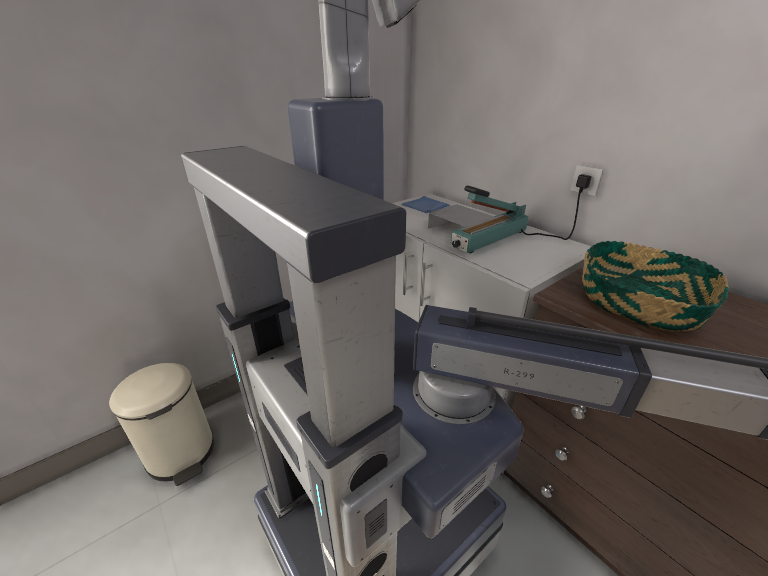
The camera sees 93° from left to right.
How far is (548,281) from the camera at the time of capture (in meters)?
1.04

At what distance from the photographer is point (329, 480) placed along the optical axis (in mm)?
463

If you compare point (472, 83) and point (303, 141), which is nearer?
point (303, 141)

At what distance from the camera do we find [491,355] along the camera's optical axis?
55.7 cm

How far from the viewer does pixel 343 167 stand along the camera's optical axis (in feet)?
1.61

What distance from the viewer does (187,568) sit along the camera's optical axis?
3.681 ft

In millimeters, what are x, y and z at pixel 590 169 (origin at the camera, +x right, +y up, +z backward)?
(649, 372, -1151)

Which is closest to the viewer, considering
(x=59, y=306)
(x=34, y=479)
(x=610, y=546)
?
(x=610, y=546)

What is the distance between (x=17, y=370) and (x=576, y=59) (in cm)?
198.0

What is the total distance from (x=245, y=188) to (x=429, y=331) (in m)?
0.34

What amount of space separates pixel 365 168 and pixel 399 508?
0.52 meters

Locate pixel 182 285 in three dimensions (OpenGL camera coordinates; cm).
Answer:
(-75.7, 0.9, -137.6)

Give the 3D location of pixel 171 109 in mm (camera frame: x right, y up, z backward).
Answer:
(-660, 555, -1138)

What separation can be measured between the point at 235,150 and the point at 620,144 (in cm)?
106.7

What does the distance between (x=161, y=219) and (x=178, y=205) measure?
0.238 ft

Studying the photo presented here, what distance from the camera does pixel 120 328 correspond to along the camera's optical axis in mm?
1302

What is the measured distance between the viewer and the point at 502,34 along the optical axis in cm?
124.0

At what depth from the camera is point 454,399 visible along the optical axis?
1.959 ft

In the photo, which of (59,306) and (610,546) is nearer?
(610,546)

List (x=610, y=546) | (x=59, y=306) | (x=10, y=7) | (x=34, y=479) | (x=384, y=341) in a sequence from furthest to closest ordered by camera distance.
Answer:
(x=34, y=479) > (x=59, y=306) > (x=610, y=546) > (x=10, y=7) > (x=384, y=341)

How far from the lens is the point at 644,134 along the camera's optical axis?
1.02m

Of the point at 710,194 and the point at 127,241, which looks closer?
the point at 710,194

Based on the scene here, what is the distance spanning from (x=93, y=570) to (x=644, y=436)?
63.27 inches
